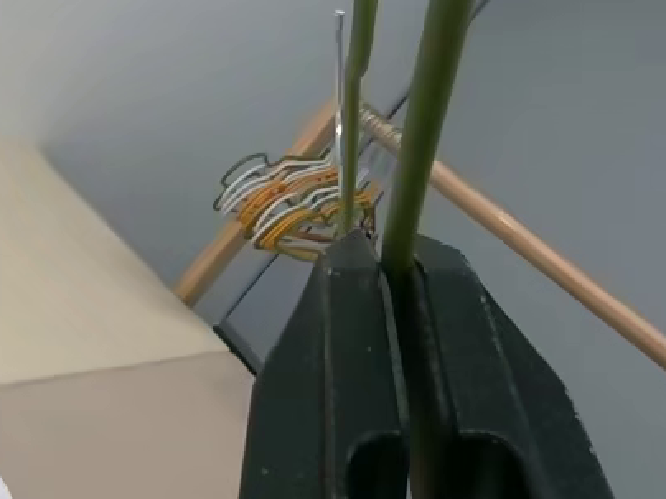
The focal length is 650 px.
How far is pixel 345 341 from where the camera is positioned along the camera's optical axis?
0.227ft

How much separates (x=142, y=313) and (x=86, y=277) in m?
0.068

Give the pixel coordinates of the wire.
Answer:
(449, 15)

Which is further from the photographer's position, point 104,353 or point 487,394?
point 104,353

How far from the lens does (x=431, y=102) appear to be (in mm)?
70

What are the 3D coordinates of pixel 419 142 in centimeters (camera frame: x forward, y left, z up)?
(7.3, -1.0, 1.2)

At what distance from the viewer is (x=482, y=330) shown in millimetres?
71

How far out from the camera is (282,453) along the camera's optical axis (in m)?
0.062

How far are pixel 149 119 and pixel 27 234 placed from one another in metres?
0.363

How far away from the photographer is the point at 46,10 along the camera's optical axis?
2.267 ft

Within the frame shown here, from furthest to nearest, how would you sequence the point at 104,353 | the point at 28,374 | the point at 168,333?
the point at 168,333, the point at 104,353, the point at 28,374

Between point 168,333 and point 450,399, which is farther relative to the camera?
point 168,333

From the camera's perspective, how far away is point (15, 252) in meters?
0.583

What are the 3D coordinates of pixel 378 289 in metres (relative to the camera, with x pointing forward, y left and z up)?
(0.076, -0.005, -0.005)

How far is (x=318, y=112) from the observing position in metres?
0.782

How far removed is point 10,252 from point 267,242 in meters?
0.236

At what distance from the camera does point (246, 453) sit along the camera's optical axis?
0.063m
